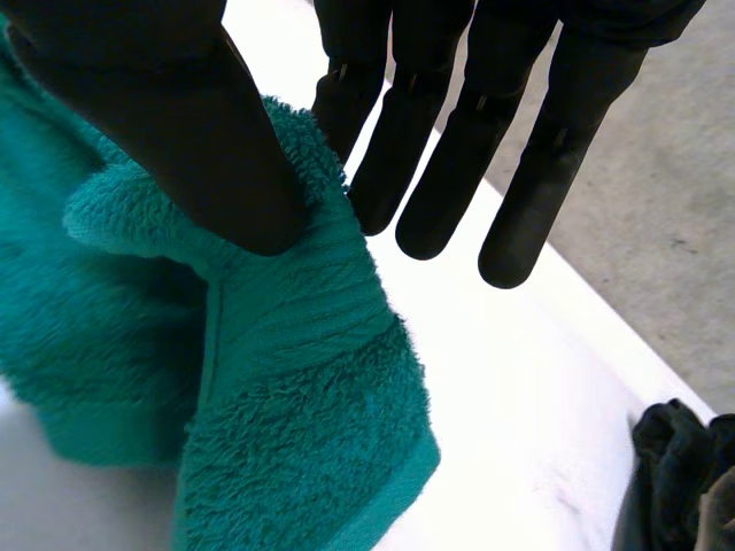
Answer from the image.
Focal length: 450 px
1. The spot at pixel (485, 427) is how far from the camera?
0.254 m
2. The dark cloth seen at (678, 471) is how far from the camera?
0.289 m
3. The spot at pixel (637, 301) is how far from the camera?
0.558 m
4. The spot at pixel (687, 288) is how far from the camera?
0.527 m
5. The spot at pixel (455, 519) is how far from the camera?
0.200 m
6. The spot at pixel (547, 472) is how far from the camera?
0.259 m
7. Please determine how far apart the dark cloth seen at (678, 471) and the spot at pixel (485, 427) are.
0.146 m
